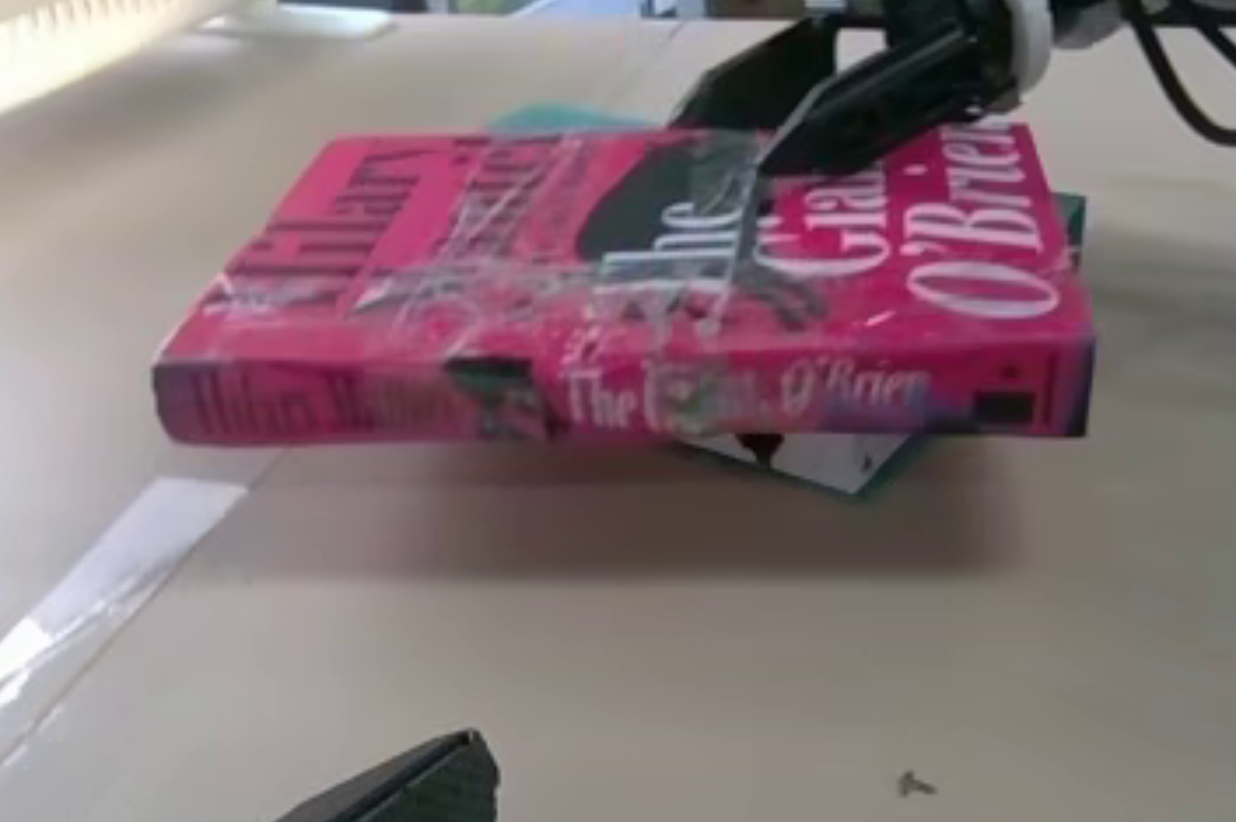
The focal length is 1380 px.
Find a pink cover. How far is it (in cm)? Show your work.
Position in the image: (449, 285)
Edges: (210, 287), (1072, 279)
Size in the image = sqrt((1072 - 210)**2 + (287 - 279)**2) = 862 px
Physical size ~ 23.3 cm
Distance = focal length * physical size / size in the image = 1380 * 23.3 / 862 = 37.3 cm
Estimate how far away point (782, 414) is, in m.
0.339
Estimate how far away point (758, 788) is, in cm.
29.2
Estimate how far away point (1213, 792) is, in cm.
28.7
